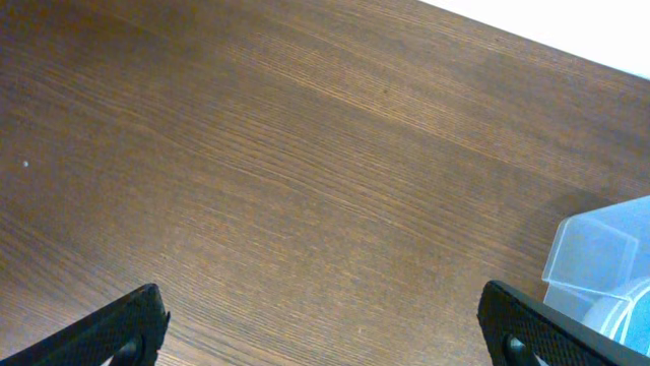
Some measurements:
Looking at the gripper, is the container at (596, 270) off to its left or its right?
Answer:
right
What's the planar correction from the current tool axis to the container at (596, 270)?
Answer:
right 25.3 centimetres and down 13.5 centimetres
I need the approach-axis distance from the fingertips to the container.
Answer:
16.8 centimetres
